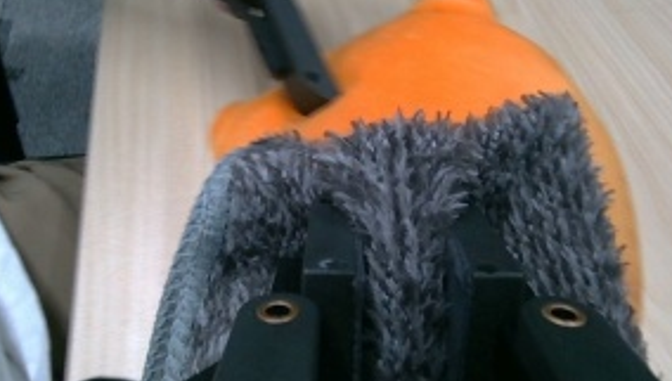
The front-to-back separation from the spot at [524, 356] back to the spot at [313, 207] is 2.2 centimeters.
Measured from the camera, the spot at [287, 143] is 9.4 centimeters away.
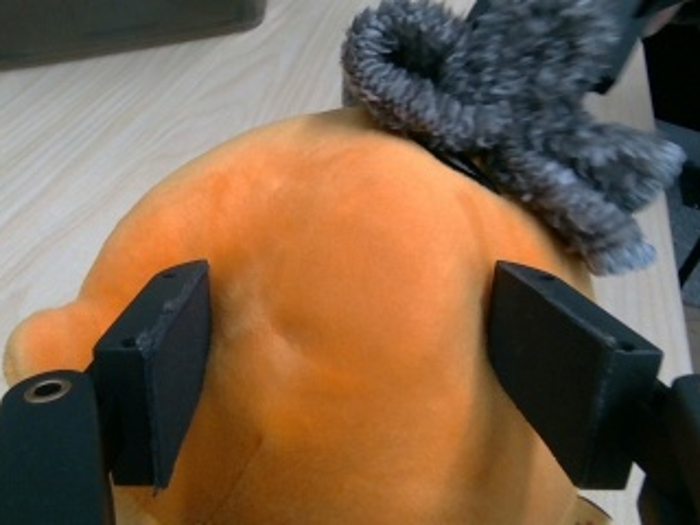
The front-to-back separation from the spot at [75, 235] back to the spot at [9, 130] is 3.6 centimeters.
Measured from the camera, the spot at [316, 197] is 9.4 centimeters away.
